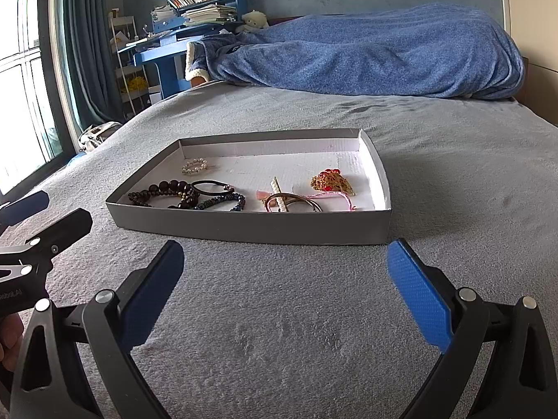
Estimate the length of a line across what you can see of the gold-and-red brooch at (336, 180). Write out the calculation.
True size ≈ 4.3 cm
Opposite edges: (312, 177), (350, 183)
Size in pixels = √((350 − 312)² + (183 − 177)²) = 38 px
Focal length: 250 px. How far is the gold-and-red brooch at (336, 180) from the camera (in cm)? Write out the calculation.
Distance = focal length × true size ÷ size in pixels = 250 × 4.3 ÷ 38 = 28.3 cm
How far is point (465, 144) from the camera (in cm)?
36.5
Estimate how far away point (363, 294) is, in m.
0.158
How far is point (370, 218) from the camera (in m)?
0.183
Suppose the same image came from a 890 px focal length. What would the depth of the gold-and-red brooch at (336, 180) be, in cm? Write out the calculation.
Distance = focal length × true size ÷ size in pixels = 890 × 4.3 ÷ 38 = 100.7 cm
